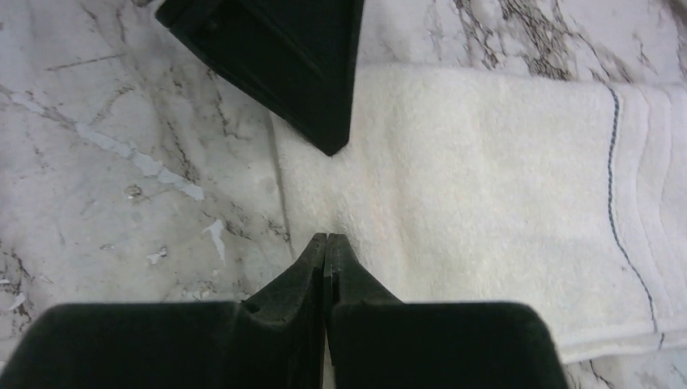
In camera coordinates, the surface at (384, 31) has a depth of 20.0 cm.
The distance between the lens and the surface at (274, 74) is 12.7 cm.
In camera coordinates, the surface at (61, 240) has a depth of 14.2 cm.
